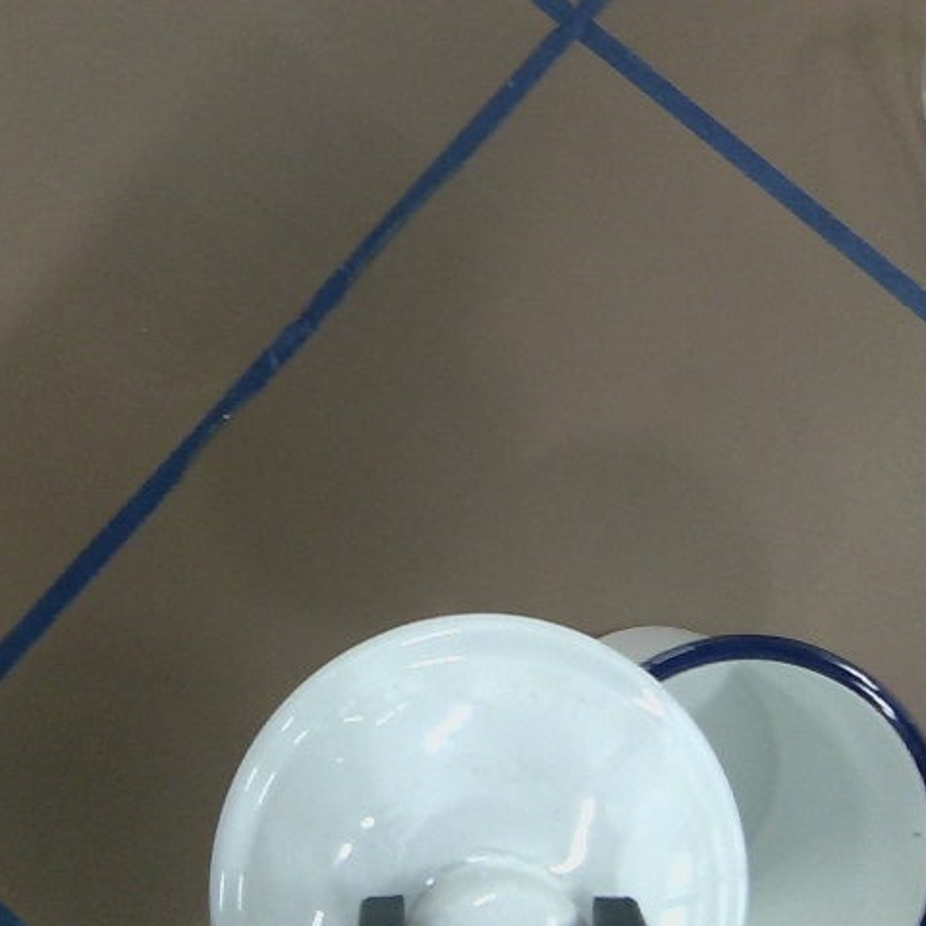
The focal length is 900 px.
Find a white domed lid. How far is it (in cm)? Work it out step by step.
Position in the image: (471, 766)
Endpoints: (240, 770), (720, 770)
Span in pixels = 720 - 240 = 480 px
Actual span ≈ 9.6 cm
Depth = focal length × actual span / span in pixels = 900 × 9.6 / 480 = 18.0 cm
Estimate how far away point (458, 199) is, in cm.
34.0
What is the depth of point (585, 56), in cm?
34.7
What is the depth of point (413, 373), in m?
0.33
